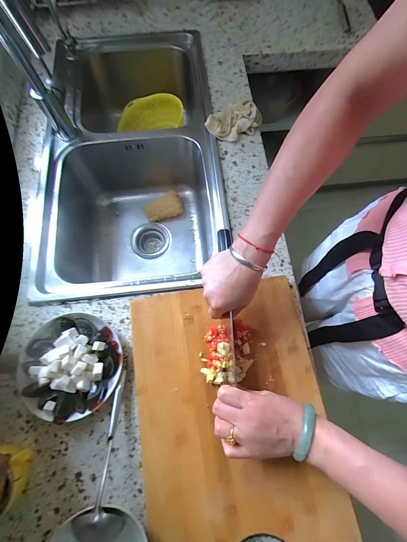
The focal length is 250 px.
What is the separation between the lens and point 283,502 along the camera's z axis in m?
0.368

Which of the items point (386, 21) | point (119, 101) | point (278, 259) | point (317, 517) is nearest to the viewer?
point (386, 21)

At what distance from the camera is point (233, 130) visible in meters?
0.600

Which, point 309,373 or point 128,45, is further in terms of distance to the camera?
point 128,45

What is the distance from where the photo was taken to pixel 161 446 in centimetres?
38.4

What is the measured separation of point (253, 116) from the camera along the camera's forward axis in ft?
1.919

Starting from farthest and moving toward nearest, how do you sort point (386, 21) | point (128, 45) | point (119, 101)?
point (119, 101) → point (128, 45) → point (386, 21)

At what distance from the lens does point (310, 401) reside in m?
0.411

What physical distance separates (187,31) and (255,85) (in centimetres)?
27.7

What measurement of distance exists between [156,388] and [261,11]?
3.482 feet

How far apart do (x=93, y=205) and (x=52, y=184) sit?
0.177 m

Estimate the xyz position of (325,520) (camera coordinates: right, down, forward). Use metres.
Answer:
(0.173, 0.353, 0.360)

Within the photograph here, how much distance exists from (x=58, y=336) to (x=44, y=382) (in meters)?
0.071

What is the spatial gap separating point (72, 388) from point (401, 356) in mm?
481

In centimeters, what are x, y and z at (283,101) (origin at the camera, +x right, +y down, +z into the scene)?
(29.9, -63.3, 94.8)

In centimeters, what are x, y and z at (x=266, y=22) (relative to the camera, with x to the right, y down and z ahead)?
(18.6, -73.4, 75.0)

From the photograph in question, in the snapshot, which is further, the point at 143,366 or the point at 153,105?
the point at 153,105

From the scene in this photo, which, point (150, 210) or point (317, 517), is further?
point (150, 210)

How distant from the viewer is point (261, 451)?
0.306 metres

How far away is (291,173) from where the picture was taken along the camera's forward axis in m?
0.298

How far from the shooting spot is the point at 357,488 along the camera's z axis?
265 millimetres

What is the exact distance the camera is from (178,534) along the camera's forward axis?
0.348m

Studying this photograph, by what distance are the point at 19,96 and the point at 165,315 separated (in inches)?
25.84
